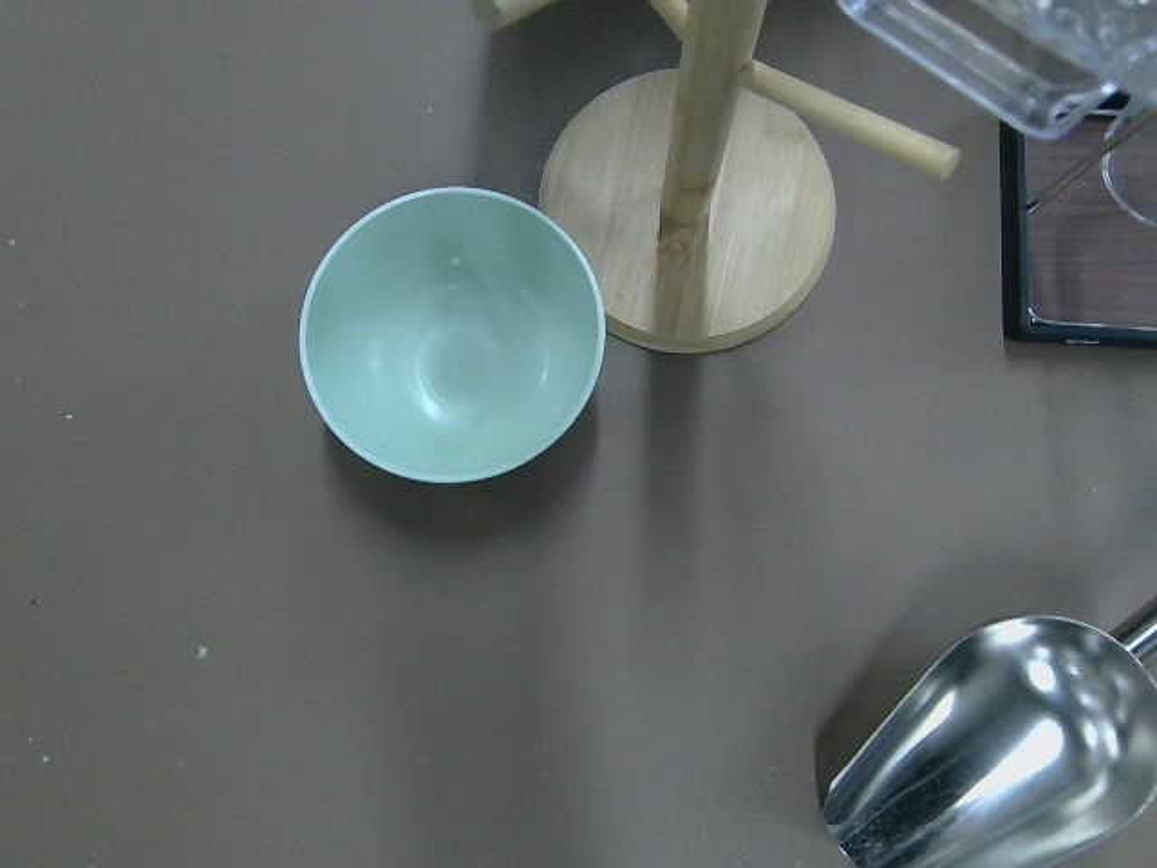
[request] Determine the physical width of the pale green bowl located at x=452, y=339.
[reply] 5.3 in.
